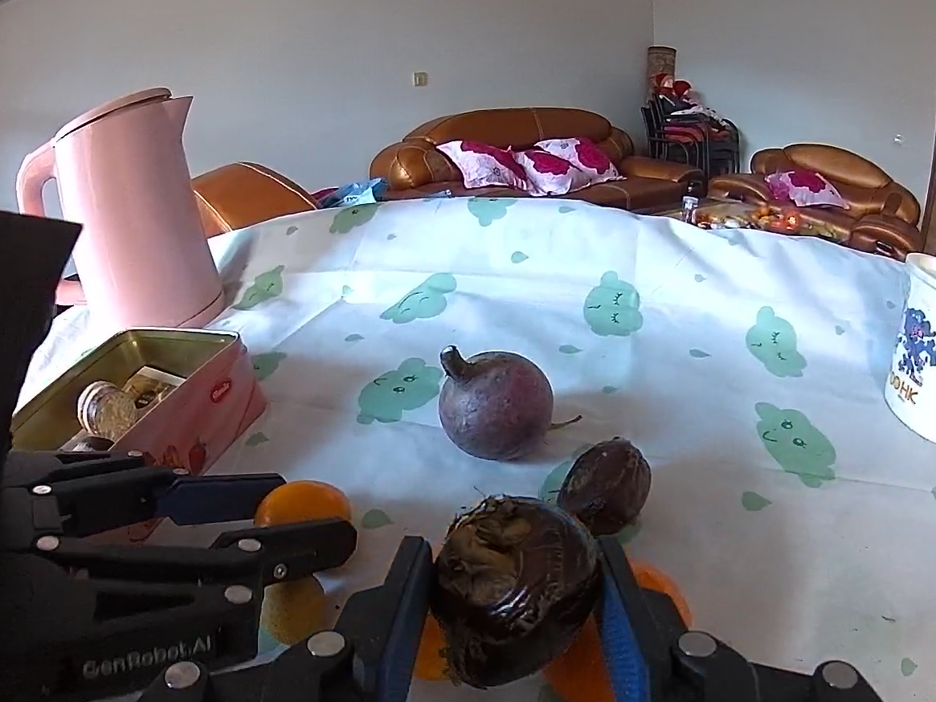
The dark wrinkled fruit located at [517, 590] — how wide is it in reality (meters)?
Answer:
I'd estimate 0.035 m.
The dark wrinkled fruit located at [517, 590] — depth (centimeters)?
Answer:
Somewhere near 9.7 cm.
